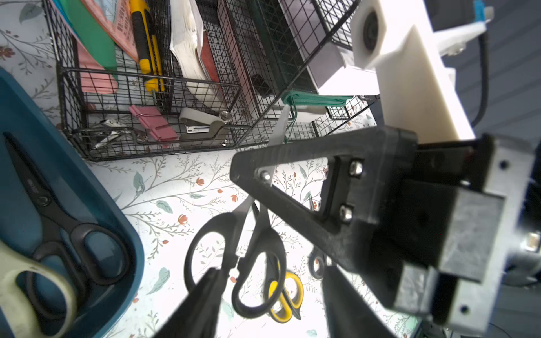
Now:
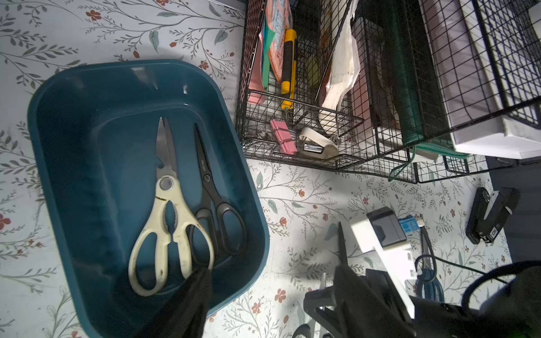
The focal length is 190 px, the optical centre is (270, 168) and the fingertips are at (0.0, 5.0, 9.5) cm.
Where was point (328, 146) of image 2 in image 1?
[214, 122]
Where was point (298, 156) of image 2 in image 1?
[179, 141]
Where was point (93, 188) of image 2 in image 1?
out of view
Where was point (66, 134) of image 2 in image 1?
out of view
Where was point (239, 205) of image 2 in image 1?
[109, 220]
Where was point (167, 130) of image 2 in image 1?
out of view
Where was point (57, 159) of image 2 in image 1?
out of view
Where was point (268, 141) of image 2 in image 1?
[132, 132]
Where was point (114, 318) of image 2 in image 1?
out of view
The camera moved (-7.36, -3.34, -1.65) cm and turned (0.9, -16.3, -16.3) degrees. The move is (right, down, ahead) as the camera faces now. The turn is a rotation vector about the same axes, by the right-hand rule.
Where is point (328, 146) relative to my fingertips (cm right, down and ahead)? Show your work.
In image 1: (214, 122)
Lens distortion: small
Without the rotation = (214, 122) rotated by (-0.9, 16.3, 16.3) degrees = (283, 121)
Shift in x = 283 - 328 = -45 px
Pixels from centre = 283 - 270 = 13 px
Depth = (focal length * move right - pixels from centre * move ahead) / shift = (190 * (-7.36) - 13 * (-1.65)) / (-45) = (-1398.4 - (-21.45)) / (-45) = -1376.95 / (-45) = 30.6 cm
Right of the camera ≈ 9.4 cm
Down from the camera ≈ -3.4 cm
From the fingertips = (right, down, depth) - fingertips = (9.4, -3.4, 30.6) - (0.0, 5.0, 9.5) = (9.4, -8.4, 21.1) cm
Would closing now pinch that exact spot? no
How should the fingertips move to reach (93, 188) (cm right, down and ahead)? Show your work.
In image 1: out of view, so can't triangulate
Depth by eye ≈ 20.5 cm
Right of the camera ≈ -19.1 cm
Down from the camera ≈ 2.0 cm
From the fingertips = (right, down, depth) - fingertips = (-19.1, 2.0, 20.5) - (0.0, 5.0, 9.5) = (-19.1, -3.0, 11.0) cm
Would closing now pinch that exact spot? no
